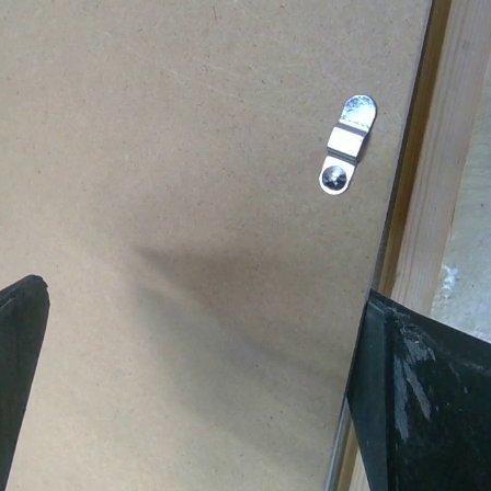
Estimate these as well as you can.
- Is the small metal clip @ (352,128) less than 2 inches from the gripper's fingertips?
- no
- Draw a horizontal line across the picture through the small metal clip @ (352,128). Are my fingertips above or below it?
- below
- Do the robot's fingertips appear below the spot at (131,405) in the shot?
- no
